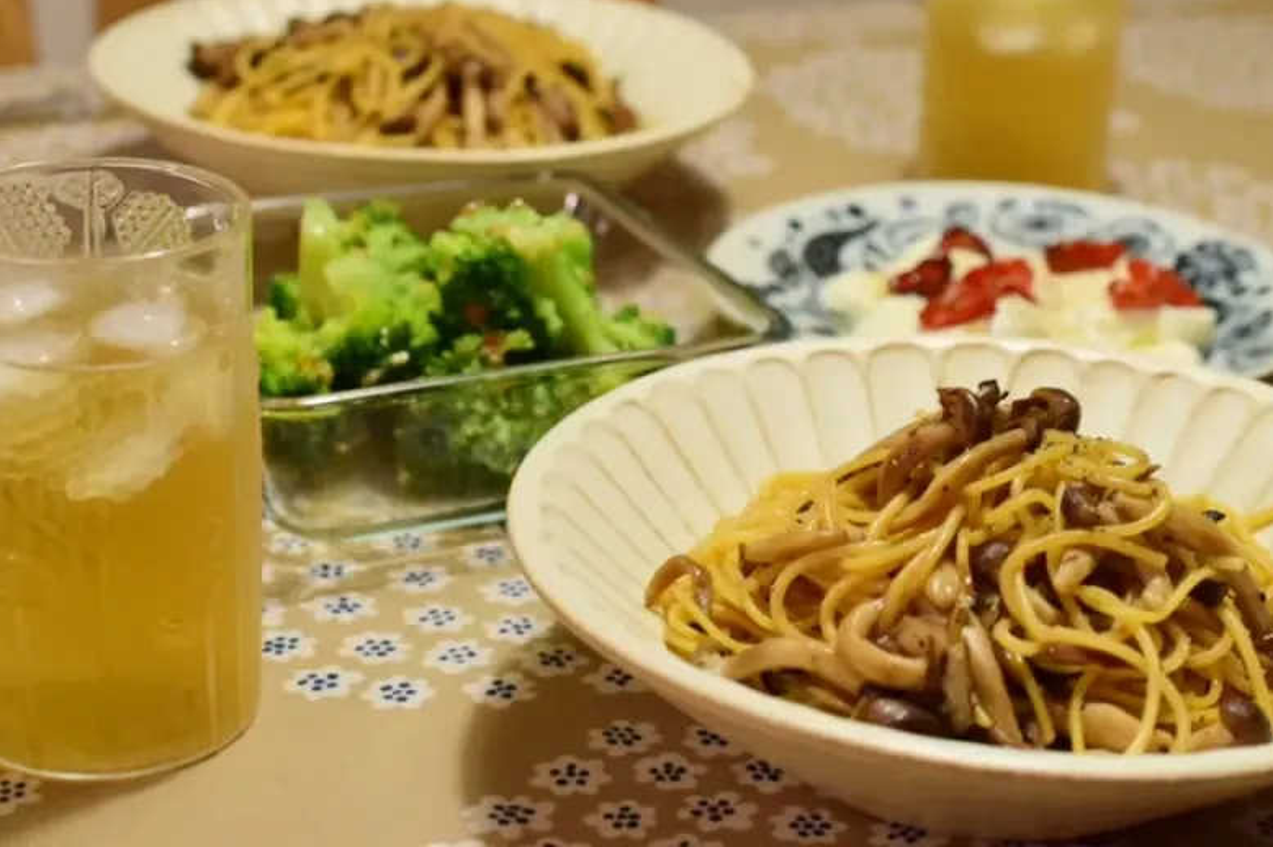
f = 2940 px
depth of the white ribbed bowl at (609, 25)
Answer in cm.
115.1

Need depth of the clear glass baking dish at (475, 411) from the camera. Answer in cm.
78.7

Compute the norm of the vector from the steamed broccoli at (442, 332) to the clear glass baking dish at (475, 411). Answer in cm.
4.1

